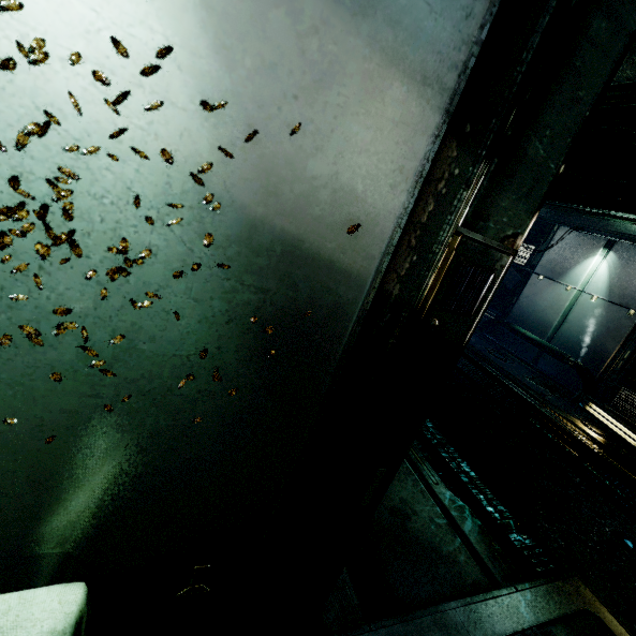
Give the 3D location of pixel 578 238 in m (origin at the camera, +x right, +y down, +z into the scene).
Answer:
(8.18, -2.50, 10.63)

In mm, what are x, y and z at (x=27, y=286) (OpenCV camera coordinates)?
(-632, -68, 752)

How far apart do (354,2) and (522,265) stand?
1359 centimetres

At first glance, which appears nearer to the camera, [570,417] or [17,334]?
[17,334]

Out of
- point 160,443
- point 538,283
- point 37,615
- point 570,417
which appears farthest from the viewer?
point 538,283

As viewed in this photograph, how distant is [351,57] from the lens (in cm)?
75

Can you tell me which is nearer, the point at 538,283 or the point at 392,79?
the point at 392,79

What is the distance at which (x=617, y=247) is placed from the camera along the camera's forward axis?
31.7 ft

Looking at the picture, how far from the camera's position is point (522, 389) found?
8404 mm

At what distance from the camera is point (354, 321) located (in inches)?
42.5

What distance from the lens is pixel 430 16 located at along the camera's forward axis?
0.77 meters

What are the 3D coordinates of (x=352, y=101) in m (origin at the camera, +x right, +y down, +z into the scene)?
(0.08, -0.51, 0.80)

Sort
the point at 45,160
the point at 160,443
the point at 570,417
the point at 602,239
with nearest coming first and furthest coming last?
the point at 45,160
the point at 160,443
the point at 570,417
the point at 602,239

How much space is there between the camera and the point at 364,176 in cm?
88

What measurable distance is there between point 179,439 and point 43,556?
1.85ft

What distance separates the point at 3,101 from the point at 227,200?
0.41m

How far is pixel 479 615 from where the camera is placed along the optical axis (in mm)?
2760

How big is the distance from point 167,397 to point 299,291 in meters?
0.48

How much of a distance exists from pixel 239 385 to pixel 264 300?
28 centimetres

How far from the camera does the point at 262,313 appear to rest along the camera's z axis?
963 mm

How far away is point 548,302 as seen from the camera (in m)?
11.1

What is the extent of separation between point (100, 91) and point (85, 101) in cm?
3
